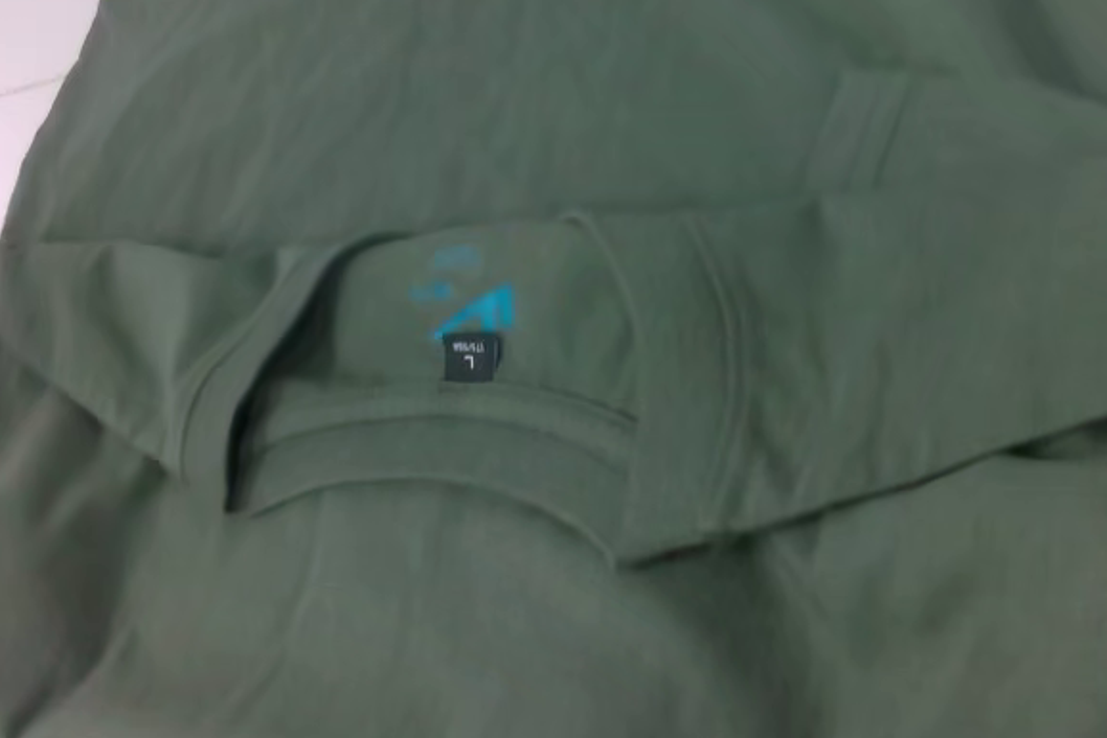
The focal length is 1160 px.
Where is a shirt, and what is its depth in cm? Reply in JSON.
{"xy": [648, 39], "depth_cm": 34.6}
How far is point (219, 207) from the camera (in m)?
0.43
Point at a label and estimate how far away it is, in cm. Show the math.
Location: (474, 357)
Endpoints: (473, 332), (473, 382)
Apparent size = 382 - 332 = 50 px
Real size ≈ 1.5 cm
Distance = focal length · real size / apparent size = 1160 · 1.5 / 50 = 34.8 cm
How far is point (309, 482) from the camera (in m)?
0.34
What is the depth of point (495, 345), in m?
0.32
